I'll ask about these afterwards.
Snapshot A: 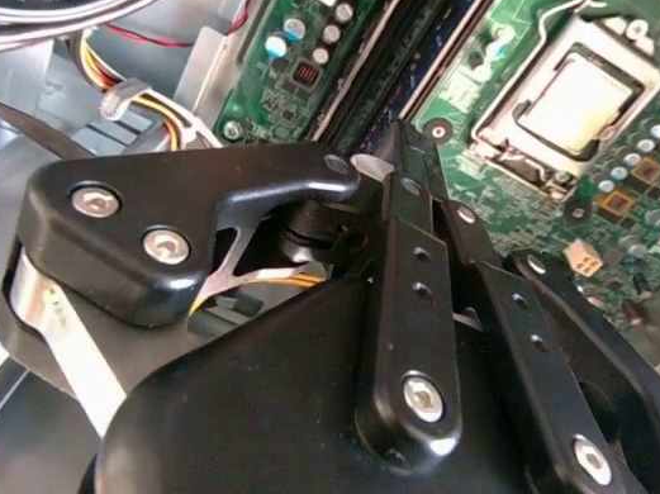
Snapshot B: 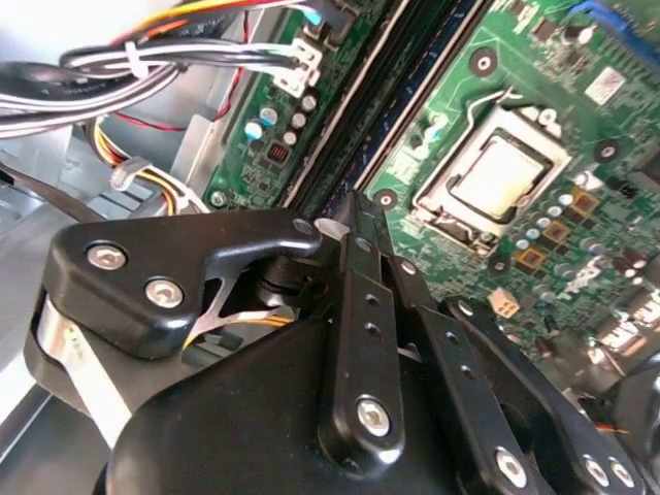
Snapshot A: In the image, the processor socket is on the right.
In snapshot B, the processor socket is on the right.
